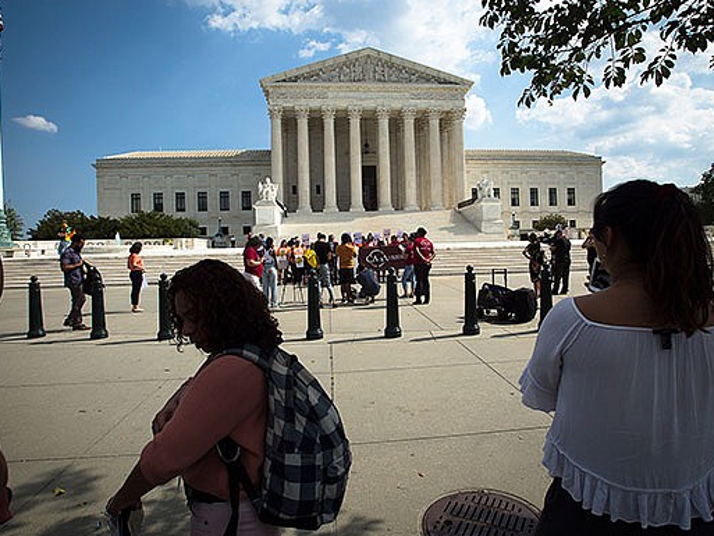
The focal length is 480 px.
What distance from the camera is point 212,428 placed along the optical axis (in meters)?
1.70

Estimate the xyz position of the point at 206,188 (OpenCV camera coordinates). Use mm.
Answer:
(-20117, -10662, 64153)

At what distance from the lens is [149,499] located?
344 cm

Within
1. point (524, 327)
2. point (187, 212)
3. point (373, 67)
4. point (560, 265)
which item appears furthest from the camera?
point (187, 212)

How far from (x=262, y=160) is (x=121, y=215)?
65.3ft

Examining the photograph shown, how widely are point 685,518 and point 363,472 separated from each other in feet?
8.28

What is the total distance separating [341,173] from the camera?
196 feet

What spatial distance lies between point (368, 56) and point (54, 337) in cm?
4966

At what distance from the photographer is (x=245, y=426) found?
180 centimetres

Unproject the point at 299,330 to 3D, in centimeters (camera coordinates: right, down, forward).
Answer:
(-109, 119, 925)

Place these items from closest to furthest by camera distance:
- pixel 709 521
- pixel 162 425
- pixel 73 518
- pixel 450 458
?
pixel 709 521 → pixel 162 425 → pixel 73 518 → pixel 450 458

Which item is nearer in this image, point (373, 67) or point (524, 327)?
point (524, 327)

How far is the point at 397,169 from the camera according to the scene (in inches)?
2344

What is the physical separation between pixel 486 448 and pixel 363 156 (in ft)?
193

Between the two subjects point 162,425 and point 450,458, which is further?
point 450,458

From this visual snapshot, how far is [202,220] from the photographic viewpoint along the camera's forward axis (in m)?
63.9

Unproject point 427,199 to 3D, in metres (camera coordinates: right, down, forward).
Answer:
(8.36, -8.08, 56.52)

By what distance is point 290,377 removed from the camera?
1.84 metres

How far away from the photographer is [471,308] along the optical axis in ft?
27.9

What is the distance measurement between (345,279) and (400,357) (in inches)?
242

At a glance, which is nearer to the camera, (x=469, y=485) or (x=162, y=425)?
(x=162, y=425)

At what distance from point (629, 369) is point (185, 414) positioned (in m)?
1.47

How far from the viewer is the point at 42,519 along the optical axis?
10.5ft
